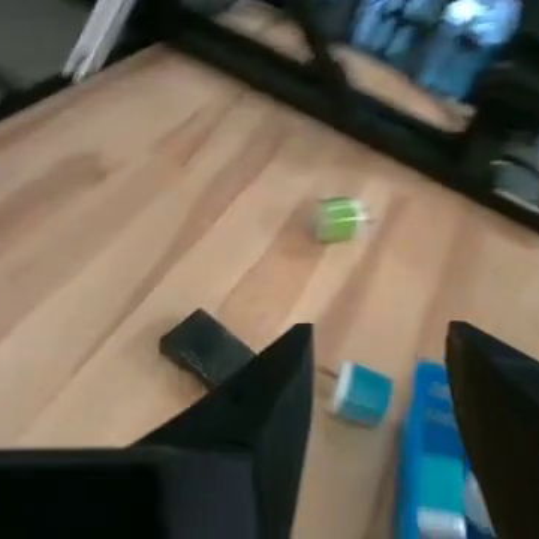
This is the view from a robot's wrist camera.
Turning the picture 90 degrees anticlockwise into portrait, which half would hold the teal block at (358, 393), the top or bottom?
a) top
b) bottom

a) top

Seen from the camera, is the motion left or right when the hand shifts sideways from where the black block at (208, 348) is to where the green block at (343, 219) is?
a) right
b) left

a) right

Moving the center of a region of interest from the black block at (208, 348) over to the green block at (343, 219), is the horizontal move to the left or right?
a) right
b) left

a) right

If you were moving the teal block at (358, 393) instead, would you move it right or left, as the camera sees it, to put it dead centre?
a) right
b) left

b) left

